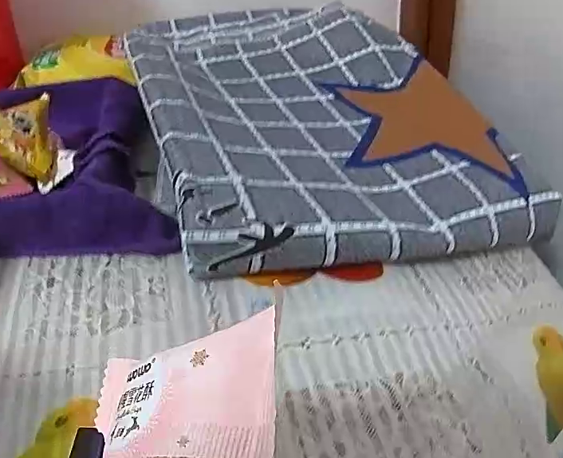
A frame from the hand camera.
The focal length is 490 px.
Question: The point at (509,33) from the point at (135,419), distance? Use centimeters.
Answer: distance from the point at (509,33) to the point at (135,419) is roughly 52.0 cm

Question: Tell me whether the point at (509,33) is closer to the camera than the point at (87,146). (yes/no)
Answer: No.

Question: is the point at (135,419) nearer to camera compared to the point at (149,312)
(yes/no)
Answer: Yes.

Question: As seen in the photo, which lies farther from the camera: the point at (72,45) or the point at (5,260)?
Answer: Of the point at (72,45) and the point at (5,260), the one sitting further away is the point at (72,45).

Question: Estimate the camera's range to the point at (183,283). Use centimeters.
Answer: Measured from the camera, the point at (183,283) is 25.1 cm away.

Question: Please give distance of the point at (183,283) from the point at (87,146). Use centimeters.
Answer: From the point at (183,283) to the point at (87,146) it is 11.2 cm.

